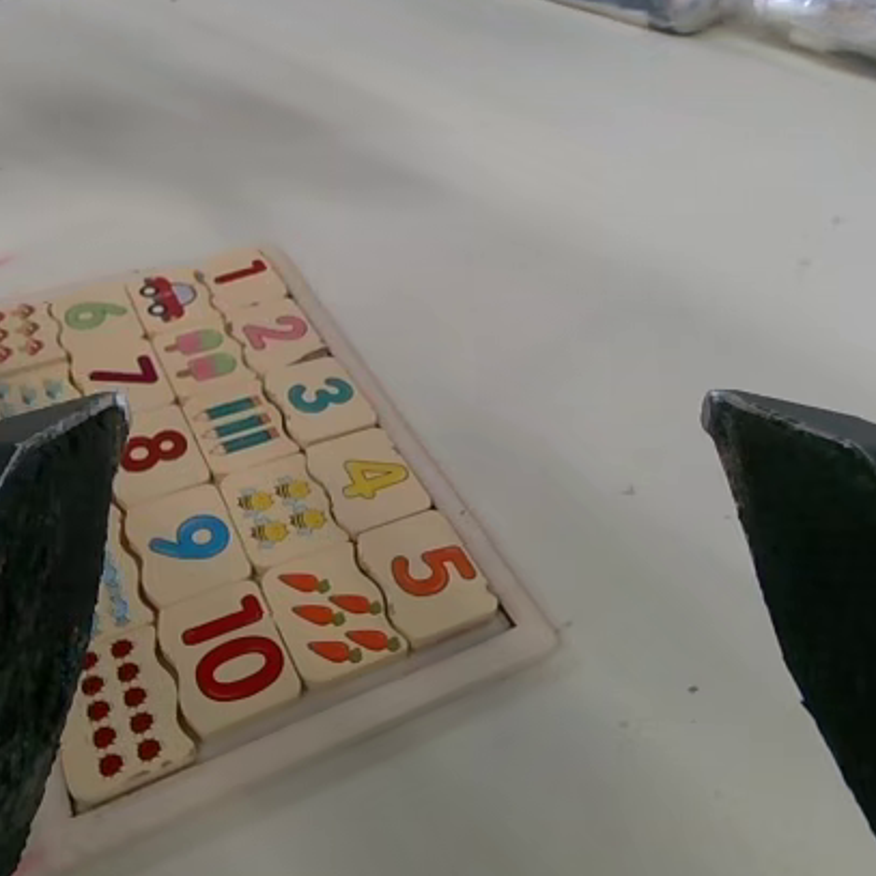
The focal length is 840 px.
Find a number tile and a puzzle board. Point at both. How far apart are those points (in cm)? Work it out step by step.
Number tile: pixel (433, 586), depth ≈ 22.4 cm
Puzzle board: pixel (304, 588), depth ≈ 22.2 cm
Gap across the image ≈ 3.4 cm
Depth gap = 22.4 - 22.2 = 0.2 cm
Total distance = √(gap across the image² + depth gap²) = √(3.4² + 0.2²) = 3.4 cm
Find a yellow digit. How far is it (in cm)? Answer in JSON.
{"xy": [371, 478], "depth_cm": 25.2}
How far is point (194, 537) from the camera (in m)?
0.233
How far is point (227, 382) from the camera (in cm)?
28.2
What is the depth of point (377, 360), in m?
0.295
